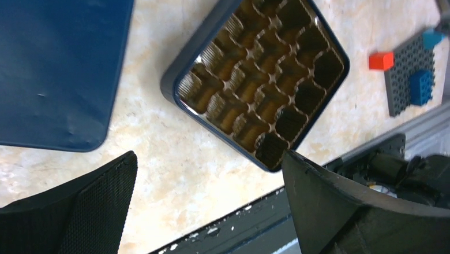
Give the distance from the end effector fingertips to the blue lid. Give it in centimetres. 19.7
